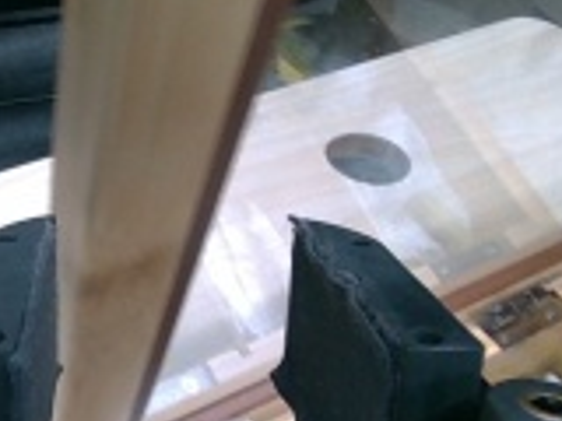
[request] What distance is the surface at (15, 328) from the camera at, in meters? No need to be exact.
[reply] 0.07 m
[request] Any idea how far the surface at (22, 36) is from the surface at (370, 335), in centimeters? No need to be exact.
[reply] 178 cm
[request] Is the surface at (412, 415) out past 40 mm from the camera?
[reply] Yes
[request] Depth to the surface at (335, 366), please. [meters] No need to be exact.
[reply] 0.09 m
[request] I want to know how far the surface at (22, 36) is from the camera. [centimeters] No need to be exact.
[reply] 170 cm
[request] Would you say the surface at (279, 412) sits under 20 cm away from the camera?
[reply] No
